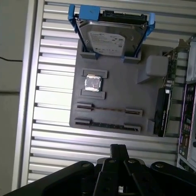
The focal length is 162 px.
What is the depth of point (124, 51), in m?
0.32
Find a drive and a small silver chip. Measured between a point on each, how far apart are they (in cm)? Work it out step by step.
Drive: at (108, 38), depth ≈ 26.5 cm
Small silver chip: at (93, 83), depth ≈ 35.3 cm
Difference across the image ≈ 7.3 cm
Depth difference = 35.3 - 26.5 = 8.8 cm
Straight-line distance = sqrt(difference across the image^2 + depth difference^2) = sqrt(7.3^2 + 8.8^2) = 11.4 cm
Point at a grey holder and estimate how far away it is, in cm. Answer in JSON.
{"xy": [114, 87], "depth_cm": 36.4}
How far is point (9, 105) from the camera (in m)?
1.16
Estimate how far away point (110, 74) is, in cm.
36.3
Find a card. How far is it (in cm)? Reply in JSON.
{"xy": [162, 114], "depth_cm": 29.4}
